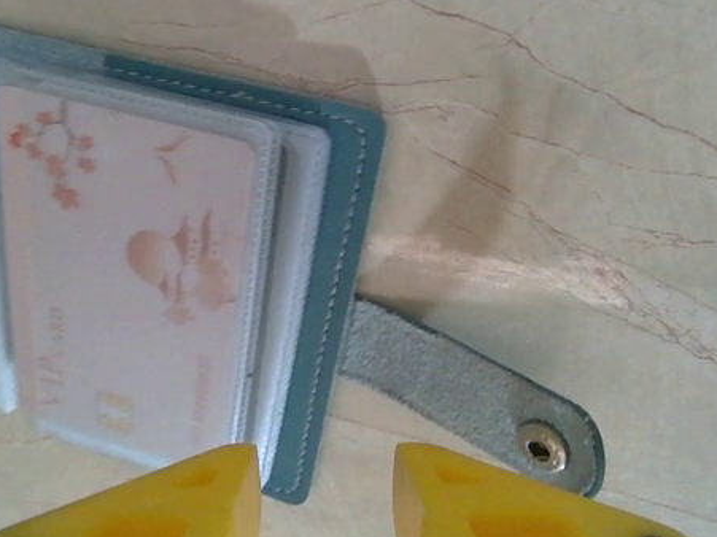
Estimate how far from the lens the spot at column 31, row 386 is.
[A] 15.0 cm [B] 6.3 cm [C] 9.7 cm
A
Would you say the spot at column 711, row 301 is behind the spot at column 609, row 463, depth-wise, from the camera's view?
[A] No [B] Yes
A
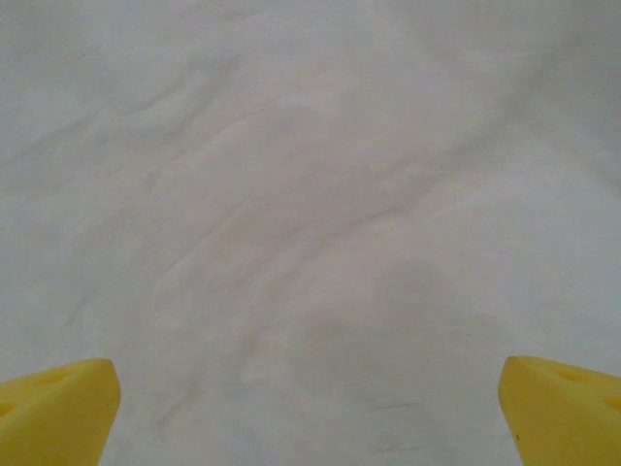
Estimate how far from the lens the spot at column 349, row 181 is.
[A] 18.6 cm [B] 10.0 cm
A
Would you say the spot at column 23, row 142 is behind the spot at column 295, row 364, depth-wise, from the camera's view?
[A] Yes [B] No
A
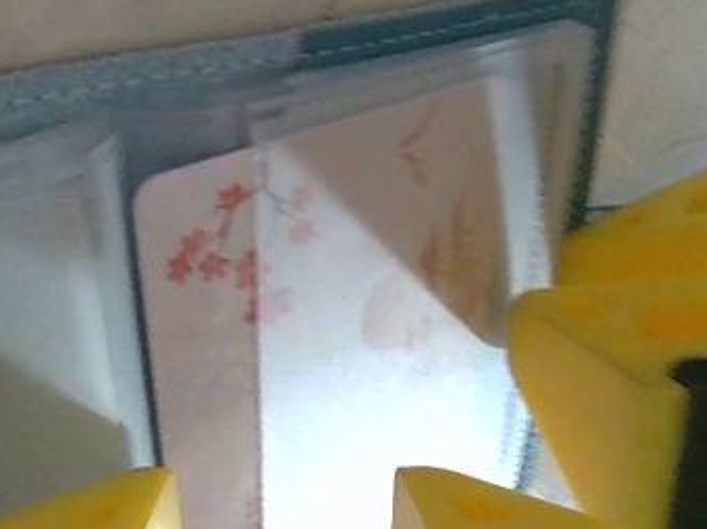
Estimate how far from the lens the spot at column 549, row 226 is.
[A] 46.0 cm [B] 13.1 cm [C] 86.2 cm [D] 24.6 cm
B
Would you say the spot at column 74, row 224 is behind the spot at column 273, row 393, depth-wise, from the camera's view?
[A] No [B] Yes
A
